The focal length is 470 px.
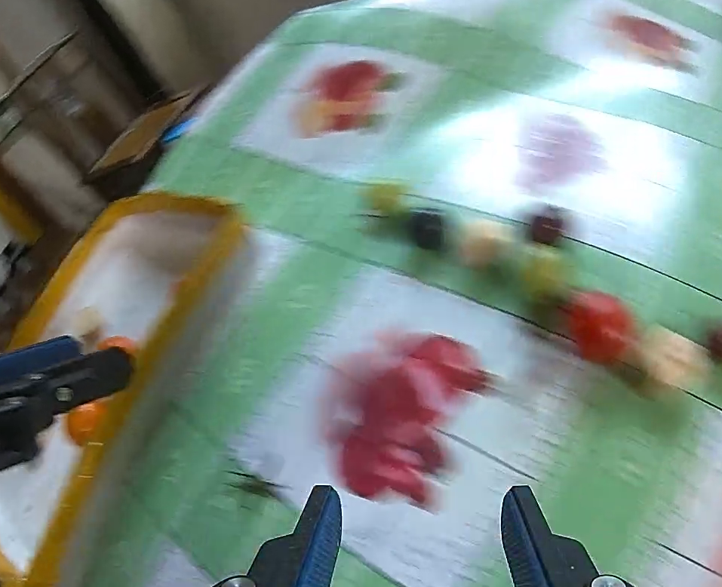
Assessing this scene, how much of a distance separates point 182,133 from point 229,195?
16.0 centimetres

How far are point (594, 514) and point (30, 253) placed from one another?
2.174m

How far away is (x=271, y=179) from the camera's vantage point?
1.217ft

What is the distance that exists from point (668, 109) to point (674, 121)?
17 millimetres

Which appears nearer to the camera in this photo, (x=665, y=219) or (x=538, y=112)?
(x=665, y=219)

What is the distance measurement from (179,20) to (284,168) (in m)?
1.810

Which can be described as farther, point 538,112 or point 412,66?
point 412,66

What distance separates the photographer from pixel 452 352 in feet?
0.740

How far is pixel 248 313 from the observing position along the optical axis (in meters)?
0.297

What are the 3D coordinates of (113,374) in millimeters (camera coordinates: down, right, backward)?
(29, -103, -170)

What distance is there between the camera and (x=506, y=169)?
29.0 centimetres

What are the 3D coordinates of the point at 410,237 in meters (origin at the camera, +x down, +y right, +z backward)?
(-0.033, 0.028, -0.266)

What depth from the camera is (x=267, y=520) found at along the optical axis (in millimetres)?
207

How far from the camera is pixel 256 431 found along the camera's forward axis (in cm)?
24.0

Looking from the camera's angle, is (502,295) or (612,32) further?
(612,32)

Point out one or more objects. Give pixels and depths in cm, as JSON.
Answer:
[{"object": "tray", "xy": [229, 239], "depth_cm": 29.4}]

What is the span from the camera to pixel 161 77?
5.461 feet

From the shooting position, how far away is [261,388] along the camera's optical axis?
0.256m
